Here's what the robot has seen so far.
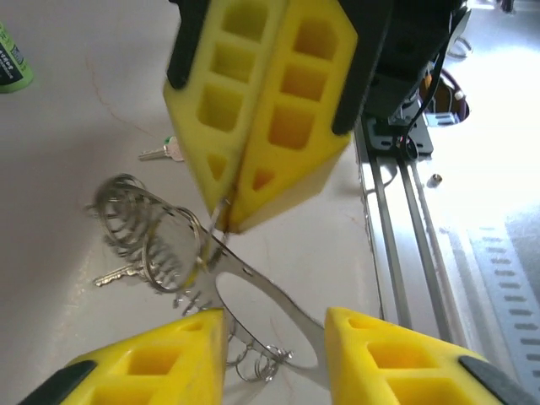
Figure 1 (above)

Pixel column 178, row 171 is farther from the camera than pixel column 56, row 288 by 7.1 centimeters.
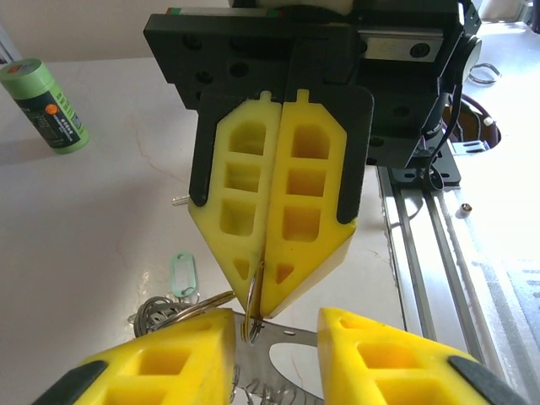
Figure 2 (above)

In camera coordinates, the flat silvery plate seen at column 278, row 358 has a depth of 24.8 centimeters.
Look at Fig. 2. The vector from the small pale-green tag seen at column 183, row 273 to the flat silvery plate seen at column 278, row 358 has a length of 11.4 centimeters.
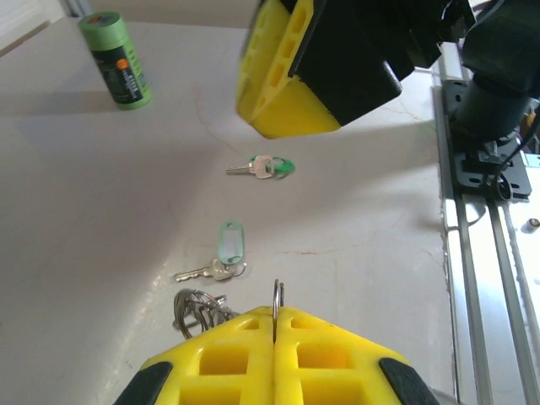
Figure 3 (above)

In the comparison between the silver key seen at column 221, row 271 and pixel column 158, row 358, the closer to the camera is pixel column 158, row 358.
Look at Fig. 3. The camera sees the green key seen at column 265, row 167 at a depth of 35.9 centimeters.
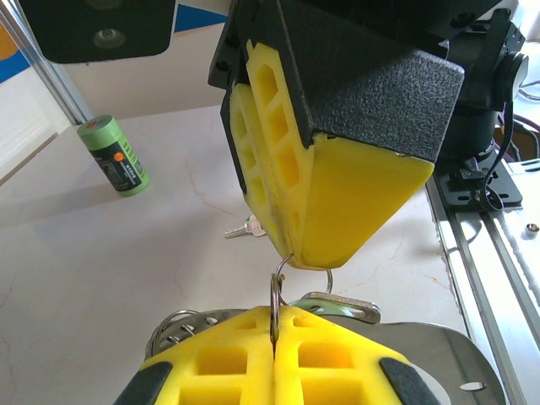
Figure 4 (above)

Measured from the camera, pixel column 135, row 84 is 75.1 centimeters away.
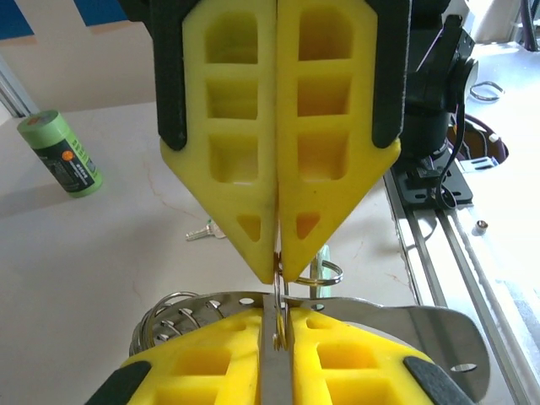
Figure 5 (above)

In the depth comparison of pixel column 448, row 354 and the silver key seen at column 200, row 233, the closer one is pixel column 448, row 354.
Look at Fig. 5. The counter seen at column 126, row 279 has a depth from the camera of 33.7 centimeters.
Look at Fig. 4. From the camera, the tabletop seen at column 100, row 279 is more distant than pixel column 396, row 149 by 29.2 centimeters.
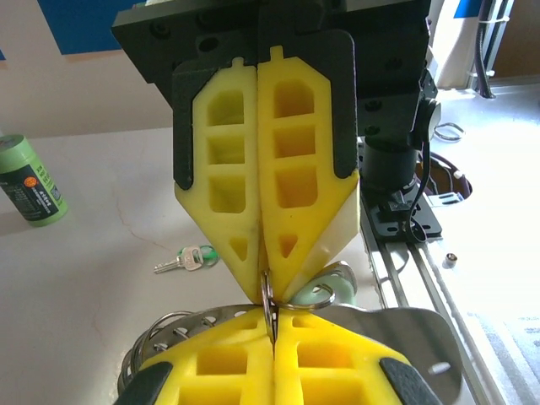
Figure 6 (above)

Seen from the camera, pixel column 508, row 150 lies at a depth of 46.5 centimeters.
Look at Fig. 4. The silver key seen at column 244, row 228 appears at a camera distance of 37.8 centimeters.
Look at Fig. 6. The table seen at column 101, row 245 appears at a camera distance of 38.5 centimeters.
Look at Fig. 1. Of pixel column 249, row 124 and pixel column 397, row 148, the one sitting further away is pixel column 397, row 148.
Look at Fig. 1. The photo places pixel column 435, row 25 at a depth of 11.0 centimeters.
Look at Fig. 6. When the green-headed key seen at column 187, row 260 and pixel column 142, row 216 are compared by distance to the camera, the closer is the green-headed key seen at column 187, row 260.
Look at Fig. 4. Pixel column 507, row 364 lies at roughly 22.7 centimeters from the camera.
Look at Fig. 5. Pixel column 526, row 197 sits 33.5 centimeters from the camera.
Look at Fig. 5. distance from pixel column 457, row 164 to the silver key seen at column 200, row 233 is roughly 30.7 centimeters
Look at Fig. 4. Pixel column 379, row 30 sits 9.1 centimeters from the camera.
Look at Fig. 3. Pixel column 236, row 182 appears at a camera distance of 35.3 centimeters.
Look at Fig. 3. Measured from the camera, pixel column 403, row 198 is 32.9 centimeters away.
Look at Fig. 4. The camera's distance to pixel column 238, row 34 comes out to 11.3 centimeters.
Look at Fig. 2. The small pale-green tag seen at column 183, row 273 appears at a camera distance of 30.2 centimeters.
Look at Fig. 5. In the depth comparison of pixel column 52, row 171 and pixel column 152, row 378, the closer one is pixel column 152, row 378.
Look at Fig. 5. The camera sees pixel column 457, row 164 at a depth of 38.6 centimeters.
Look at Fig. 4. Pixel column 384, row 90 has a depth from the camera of 8.0 centimeters.
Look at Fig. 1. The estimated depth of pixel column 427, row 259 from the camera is 28.5 centimeters.
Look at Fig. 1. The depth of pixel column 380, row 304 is 26.1 centimeters.
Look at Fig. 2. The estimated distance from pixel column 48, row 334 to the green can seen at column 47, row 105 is 26.2 centimeters.
